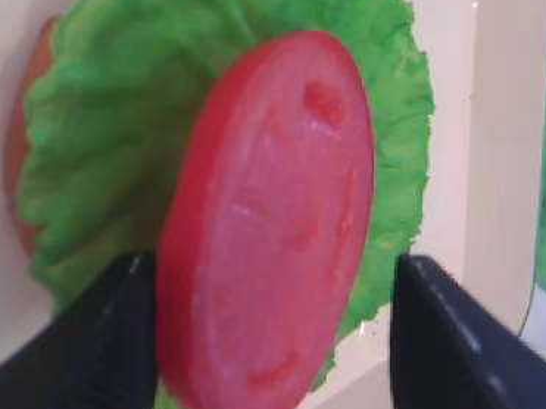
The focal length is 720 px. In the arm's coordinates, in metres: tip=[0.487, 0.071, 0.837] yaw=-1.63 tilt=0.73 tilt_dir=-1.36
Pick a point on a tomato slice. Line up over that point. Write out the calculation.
Tomato slice: at (268, 228)
Going straight down, the gripper lands at: (267, 277)
Gap right in the image ≈ 0.002 m
Gap up in the image ≈ 0.008 m
Image right, in the arm's axes = (cos(yaw), sin(yaw)) = (cos(-1.63), sin(-1.63)) = (-0.059, -0.998)
Image up, in the arm's axes = (-sin(yaw), cos(yaw)) = (0.998, -0.059)
Move = gap right × image right + gap up × image up = 0.002 × (-0.059, -0.998) + 0.008 × (0.998, -0.059) = (0.008, -0.002) m
Goal = tip + move = (0.487, 0.071) + (0.008, -0.002) = (0.495, 0.069) m
Distance to move = √(0.008² + (-0.002)²) = 0.008 m
Already lined up (within 0.02 m)? 0.008 < 0.02, so yes
